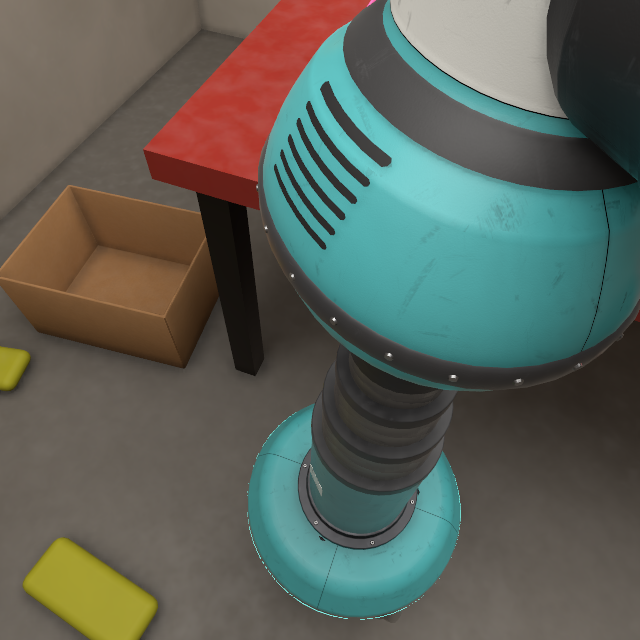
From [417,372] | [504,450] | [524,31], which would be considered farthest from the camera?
[504,450]

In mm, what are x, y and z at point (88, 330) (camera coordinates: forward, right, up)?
(1312, -614, -28)

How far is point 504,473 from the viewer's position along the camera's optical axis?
1227 millimetres

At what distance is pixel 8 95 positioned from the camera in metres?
1.533

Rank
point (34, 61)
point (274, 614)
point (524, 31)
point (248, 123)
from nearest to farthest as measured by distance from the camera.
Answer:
1. point (524, 31)
2. point (248, 123)
3. point (274, 614)
4. point (34, 61)

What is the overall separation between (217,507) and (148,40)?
1905 millimetres

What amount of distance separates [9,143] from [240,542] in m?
1.427

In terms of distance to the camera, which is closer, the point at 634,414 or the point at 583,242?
the point at 583,242

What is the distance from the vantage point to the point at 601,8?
0.140 m

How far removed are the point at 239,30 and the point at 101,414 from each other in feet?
6.368

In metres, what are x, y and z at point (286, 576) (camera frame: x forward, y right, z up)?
(0.756, -0.051, -0.392)

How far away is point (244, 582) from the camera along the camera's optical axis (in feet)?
3.520

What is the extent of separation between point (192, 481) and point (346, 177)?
1118 mm

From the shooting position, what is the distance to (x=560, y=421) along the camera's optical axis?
131.1cm

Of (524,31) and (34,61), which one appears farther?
(34,61)

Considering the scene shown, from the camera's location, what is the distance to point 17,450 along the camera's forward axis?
1217 millimetres

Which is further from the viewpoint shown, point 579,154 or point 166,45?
point 166,45

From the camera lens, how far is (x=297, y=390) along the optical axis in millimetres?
1335

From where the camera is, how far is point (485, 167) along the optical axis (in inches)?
7.51

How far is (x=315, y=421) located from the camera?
0.588 meters

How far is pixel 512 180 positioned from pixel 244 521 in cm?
111.4

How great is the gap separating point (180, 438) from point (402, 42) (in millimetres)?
1181

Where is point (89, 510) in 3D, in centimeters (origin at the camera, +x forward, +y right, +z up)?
(114.5, -53.4, -44.1)
